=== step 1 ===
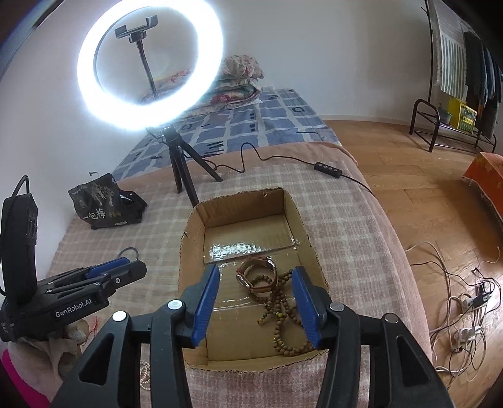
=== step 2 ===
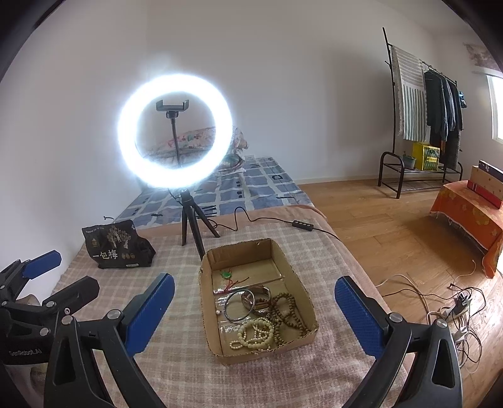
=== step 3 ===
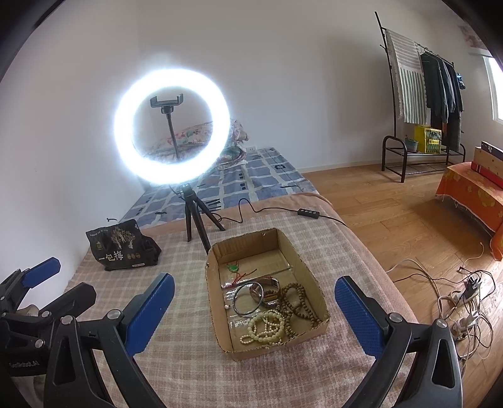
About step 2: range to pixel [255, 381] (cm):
22
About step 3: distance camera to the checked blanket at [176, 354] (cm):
27
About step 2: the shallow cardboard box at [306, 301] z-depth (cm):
30
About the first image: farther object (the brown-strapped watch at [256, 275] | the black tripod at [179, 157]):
black tripod
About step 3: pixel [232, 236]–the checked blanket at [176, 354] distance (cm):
36
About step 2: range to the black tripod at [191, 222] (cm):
48
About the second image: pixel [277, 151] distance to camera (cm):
169
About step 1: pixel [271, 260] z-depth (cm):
28
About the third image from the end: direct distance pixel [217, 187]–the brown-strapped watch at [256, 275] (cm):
26
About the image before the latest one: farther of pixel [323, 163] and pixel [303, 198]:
pixel [323, 163]
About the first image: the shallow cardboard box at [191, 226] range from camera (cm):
31
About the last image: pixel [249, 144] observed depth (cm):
164
